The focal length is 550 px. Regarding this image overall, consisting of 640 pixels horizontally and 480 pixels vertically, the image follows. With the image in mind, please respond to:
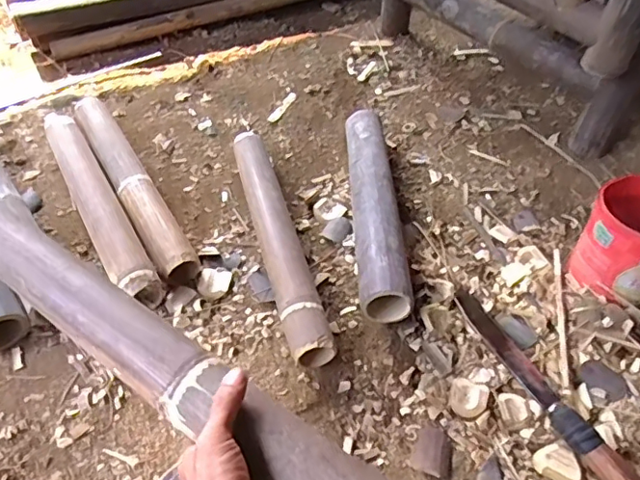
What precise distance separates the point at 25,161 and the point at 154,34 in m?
0.479

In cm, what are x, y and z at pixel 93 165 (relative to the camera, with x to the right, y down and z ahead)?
(-39.5, -13.0, 92.9)

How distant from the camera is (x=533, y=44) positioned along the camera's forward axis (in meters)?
1.081

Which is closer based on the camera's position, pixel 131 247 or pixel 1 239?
pixel 1 239

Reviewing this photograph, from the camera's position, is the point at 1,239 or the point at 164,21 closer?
the point at 1,239

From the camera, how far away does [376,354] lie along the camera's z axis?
78.0 centimetres

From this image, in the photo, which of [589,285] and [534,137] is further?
[534,137]

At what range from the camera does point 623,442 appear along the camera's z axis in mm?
721

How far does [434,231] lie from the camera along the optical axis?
3.054 feet

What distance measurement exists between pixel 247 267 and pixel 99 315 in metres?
0.380

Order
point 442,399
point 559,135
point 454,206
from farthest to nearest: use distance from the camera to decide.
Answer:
point 559,135
point 454,206
point 442,399

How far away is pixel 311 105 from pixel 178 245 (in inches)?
20.16

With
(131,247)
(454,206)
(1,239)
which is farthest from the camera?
(454,206)

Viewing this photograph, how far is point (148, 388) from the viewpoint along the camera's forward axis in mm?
451

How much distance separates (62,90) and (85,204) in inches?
16.42

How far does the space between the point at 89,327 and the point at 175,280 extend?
1.067 feet

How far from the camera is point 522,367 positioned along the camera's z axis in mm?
764

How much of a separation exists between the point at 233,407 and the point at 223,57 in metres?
1.044

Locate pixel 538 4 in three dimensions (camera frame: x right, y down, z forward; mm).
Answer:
(360, -391, 936)

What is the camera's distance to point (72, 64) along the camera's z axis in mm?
1214

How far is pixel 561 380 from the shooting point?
769 millimetres

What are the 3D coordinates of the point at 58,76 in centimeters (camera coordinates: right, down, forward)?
(-58.6, -36.6, 118.9)

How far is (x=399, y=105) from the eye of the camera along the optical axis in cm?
120.2
